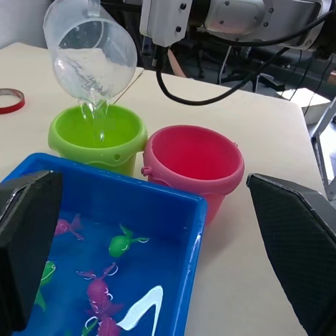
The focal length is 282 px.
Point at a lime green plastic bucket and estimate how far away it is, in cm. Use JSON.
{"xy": [97, 136], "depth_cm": 34.8}
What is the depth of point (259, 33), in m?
0.28
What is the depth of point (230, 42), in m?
0.30
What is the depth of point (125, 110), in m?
0.33
